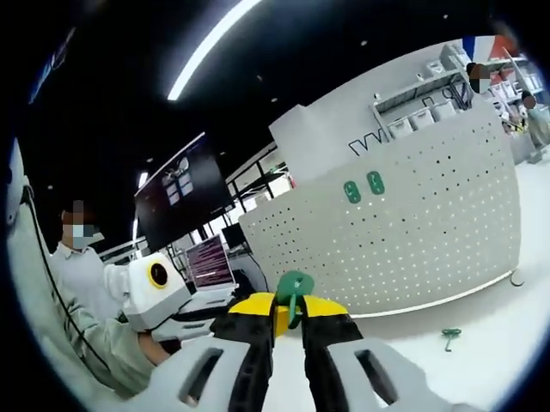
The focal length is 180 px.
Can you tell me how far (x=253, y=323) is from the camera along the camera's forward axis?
69 mm

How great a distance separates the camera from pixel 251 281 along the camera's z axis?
2.68m

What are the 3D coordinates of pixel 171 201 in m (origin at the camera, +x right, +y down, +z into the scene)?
(-0.518, -0.045, 0.712)

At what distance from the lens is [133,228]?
3.49 meters

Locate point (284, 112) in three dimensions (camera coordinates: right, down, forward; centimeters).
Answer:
(-0.7, -172.3, 285.9)

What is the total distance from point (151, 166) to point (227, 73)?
1913mm

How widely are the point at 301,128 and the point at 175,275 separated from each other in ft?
9.81

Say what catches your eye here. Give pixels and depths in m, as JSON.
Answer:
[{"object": "white perforated pegboard", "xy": [413, 232], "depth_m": 0.280}]

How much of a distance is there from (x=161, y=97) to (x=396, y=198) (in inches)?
91.84

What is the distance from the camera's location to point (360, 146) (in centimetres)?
247.0

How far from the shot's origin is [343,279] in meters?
0.39

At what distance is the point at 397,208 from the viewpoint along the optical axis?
0.29 m

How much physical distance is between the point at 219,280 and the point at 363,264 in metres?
0.65

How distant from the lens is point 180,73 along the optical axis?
1.06 meters

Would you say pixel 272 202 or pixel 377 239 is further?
pixel 272 202

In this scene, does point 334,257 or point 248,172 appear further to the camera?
point 248,172

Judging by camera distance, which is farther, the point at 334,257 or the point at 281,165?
the point at 281,165

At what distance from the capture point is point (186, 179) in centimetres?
68.5
